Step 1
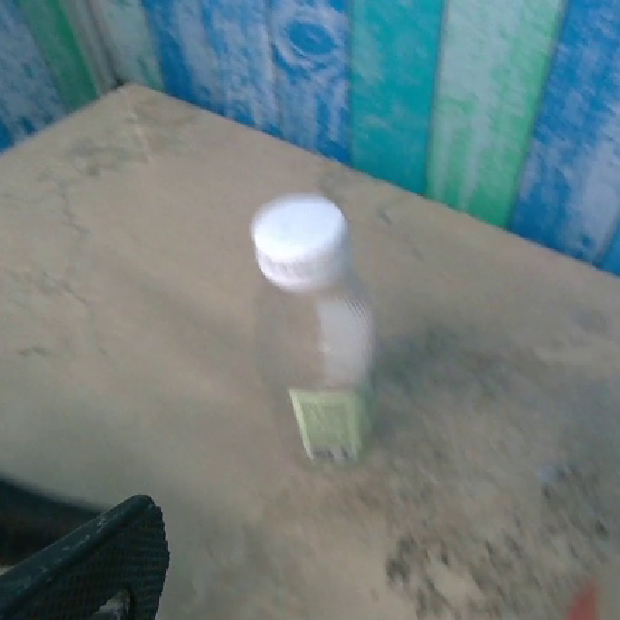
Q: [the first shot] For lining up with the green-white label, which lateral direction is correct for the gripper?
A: left
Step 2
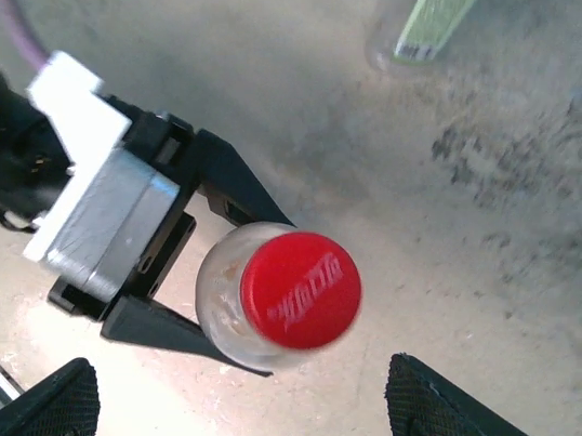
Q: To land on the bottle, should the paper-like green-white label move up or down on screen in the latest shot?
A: down
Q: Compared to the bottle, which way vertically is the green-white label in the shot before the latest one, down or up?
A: down
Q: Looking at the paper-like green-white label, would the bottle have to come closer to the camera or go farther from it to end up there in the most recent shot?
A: farther
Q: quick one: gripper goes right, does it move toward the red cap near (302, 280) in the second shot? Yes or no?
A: Yes.
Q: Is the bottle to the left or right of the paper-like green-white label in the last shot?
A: left
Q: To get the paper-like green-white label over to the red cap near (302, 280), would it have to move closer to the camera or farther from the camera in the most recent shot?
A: closer
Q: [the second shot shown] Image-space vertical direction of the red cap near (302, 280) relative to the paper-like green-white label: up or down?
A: down
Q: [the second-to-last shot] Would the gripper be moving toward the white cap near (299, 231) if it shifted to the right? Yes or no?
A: No.
